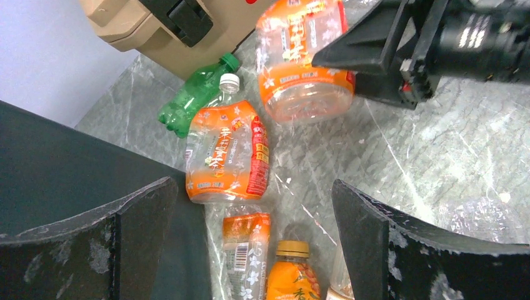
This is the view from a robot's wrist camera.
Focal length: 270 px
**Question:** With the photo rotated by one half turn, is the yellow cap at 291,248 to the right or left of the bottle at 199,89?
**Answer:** Left

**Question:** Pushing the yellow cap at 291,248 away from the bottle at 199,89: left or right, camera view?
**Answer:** Right

